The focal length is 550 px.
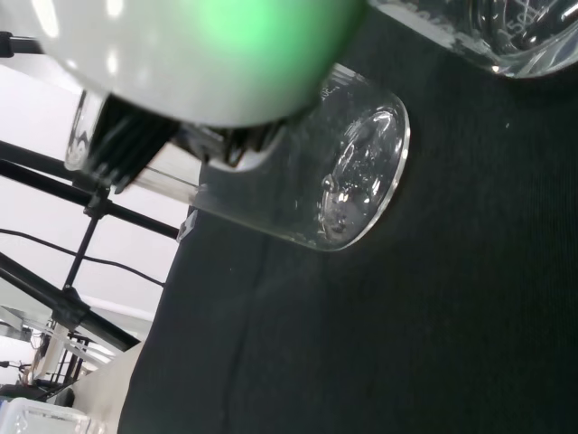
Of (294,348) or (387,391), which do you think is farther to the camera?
(294,348)

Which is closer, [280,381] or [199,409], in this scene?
[280,381]

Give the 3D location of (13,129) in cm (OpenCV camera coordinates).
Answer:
(-105.6, -33.8, 212.4)

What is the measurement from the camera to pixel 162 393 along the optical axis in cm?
35.7

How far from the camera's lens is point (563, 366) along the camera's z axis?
0.10 metres

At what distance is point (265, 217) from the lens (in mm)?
189

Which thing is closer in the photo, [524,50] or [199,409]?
[524,50]

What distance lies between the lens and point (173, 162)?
168 mm

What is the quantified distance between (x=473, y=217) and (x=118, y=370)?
0.53 meters

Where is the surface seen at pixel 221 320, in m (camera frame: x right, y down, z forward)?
(-0.038, 0.055, 0.298)

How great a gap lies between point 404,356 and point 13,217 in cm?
195.8

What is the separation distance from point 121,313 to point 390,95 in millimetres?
2198

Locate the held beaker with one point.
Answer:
(352, 172)

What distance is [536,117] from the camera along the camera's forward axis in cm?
13.0

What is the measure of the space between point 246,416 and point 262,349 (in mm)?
27

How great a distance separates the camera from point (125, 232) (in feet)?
6.44

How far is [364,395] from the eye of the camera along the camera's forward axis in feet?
0.51

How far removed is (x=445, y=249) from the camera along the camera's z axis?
0.14 m
